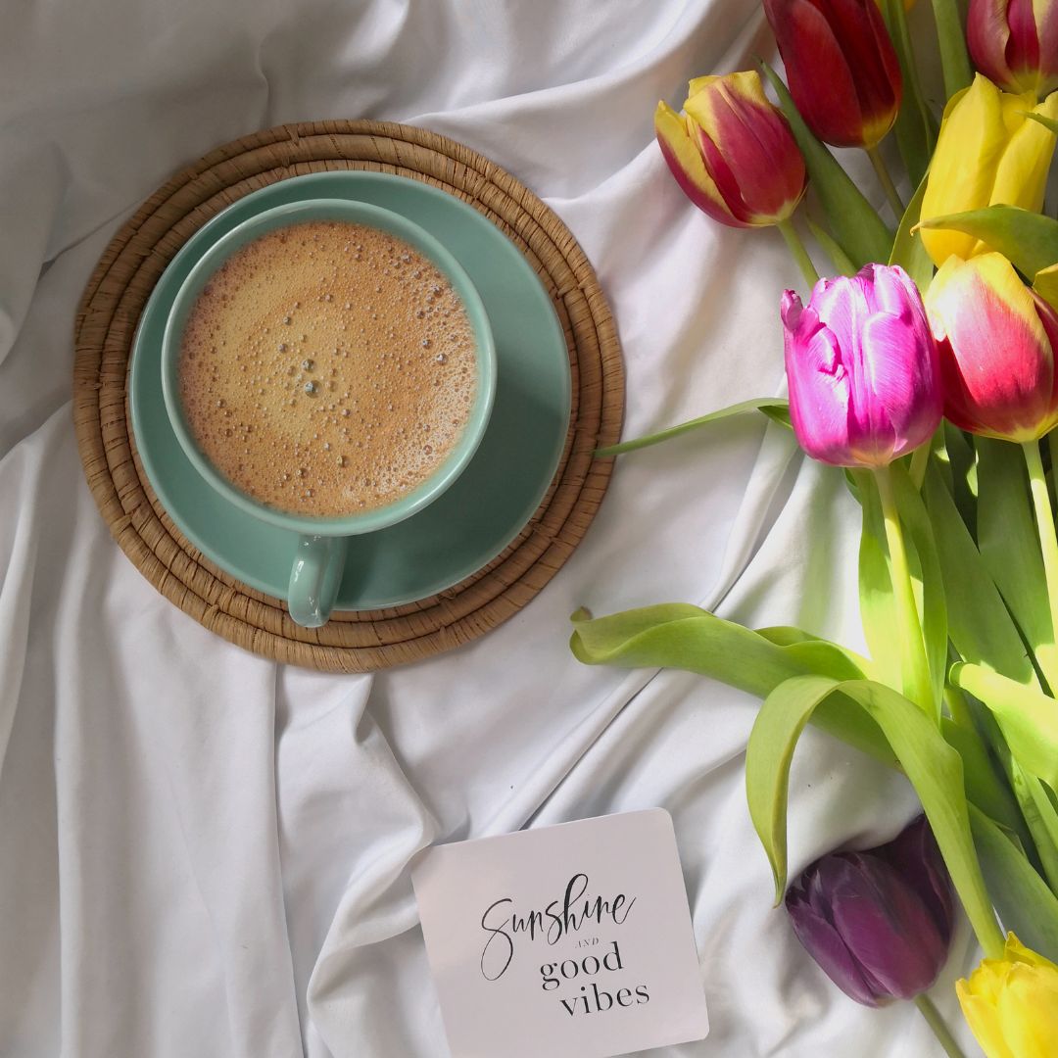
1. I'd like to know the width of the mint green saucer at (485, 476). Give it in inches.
My estimate is 5.8 inches.
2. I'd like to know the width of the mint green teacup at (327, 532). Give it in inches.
My estimate is 4.0 inches.
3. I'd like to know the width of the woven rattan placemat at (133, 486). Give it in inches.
My estimate is 7.6 inches.
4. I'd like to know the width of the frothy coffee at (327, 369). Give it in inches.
My estimate is 3.7 inches.
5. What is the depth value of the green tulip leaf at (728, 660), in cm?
Maybe 52.3 centimetres.
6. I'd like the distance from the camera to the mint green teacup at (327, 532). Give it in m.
0.496 metres, roughly.
